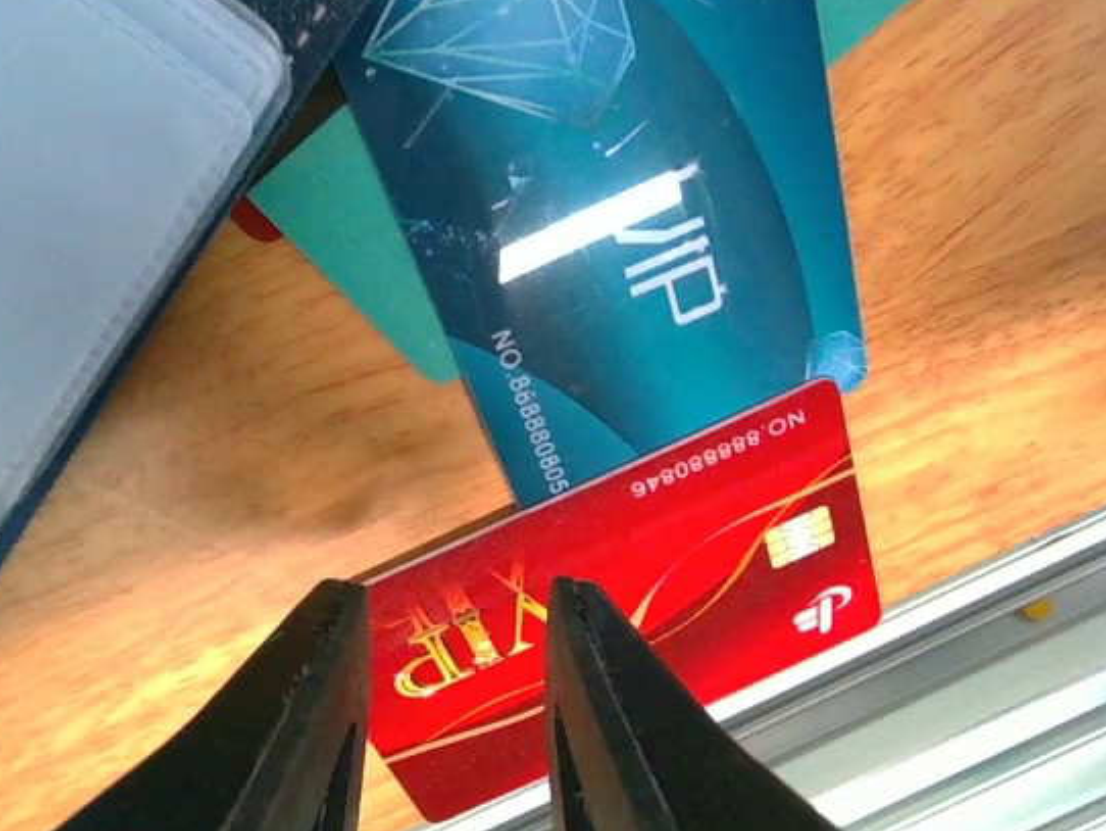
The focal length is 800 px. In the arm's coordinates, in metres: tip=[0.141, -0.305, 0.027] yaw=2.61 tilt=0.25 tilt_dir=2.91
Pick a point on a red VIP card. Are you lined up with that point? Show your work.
Red VIP card: pixel (725, 540)
Going straight down, the gripper lands at: (427, 531)
Gap right in the image ≈ 0.046 m
Gap up in the image ≈ -0.007 m
Image right, in the arm's axes = (cos(yaw), sin(yaw)) = (cos(2.61), sin(2.61)) = (-0.862, 0.507)
Image up, in the arm's axes = (-sin(yaw), cos(yaw)) = (-0.507, -0.862)
Move = gap right × image right + gap up × image up = 0.046 × (-0.862, 0.507) + (-0.007) × (-0.507, -0.862) = (-0.036, 0.029) m
Target = tip + move = (0.141, -0.305) + (-0.036, 0.029) = (0.105, -0.276) m
Distance to move = √((-0.036)² + 0.029²) = 0.046 m
Lined up (within 0.02 m)? 0.046 ≥ 0.02, so no
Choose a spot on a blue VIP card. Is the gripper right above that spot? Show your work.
Blue VIP card: pixel (584, 72)
Going straight down, the gripper lands at: (427, 531)
Gap right in the image ≈ 0.018 m
Gap up in the image ≈ 0.062 m
Image right, in the arm's axes = (cos(yaw), sin(yaw)) = (cos(2.61), sin(2.61)) = (-0.862, 0.507)
Image up, in the arm's axes = (-sin(yaw), cos(yaw)) = (-0.507, -0.862)
Move = gap right × image right + gap up × image up = 0.018 × (-0.862, 0.507) + 0.062 × (-0.507, -0.862) = (-0.047, -0.044) m
Target = tip + move = (0.141, -0.305) + (-0.047, -0.044) = (0.094, -0.349) m
Distance to move = √((-0.047)² + (-0.044)²) = 0.064 m
Lined up (within 0.02 m)? 0.064 ≥ 0.02, so no
